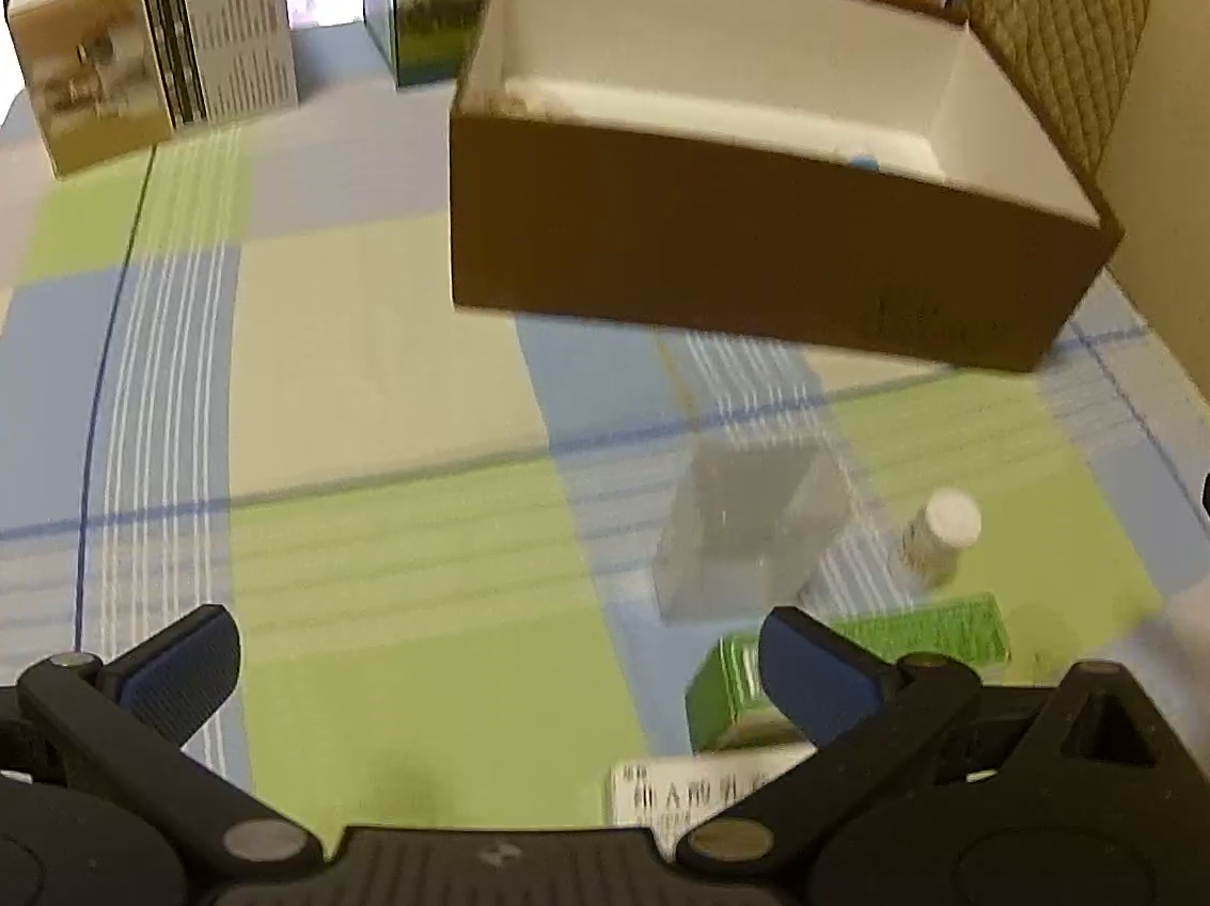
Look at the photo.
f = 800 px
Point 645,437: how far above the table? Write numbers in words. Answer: zero centimetres
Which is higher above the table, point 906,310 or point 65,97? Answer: point 65,97
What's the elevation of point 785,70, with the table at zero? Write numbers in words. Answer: four centimetres
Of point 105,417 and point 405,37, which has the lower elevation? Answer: point 105,417
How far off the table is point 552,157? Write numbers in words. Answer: ten centimetres
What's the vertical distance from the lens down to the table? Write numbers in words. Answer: thirty centimetres
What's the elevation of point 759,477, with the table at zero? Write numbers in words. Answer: eight centimetres
